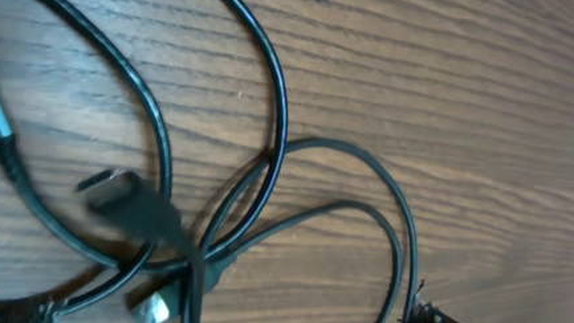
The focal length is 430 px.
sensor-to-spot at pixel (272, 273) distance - 20.7 cm
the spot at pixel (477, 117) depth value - 28.8 cm
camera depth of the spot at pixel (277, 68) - 18.4 cm
